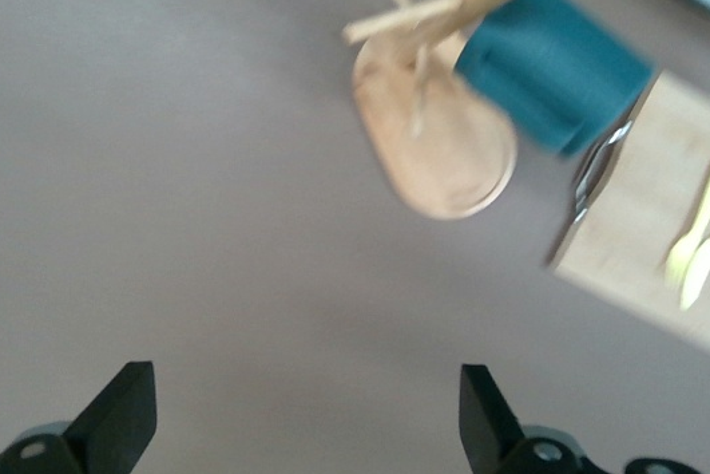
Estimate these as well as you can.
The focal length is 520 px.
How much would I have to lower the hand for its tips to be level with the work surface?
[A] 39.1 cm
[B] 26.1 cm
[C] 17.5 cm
A
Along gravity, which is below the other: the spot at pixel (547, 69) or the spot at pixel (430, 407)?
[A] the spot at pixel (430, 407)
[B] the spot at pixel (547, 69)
A
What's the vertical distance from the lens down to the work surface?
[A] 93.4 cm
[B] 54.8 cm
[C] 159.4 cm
B
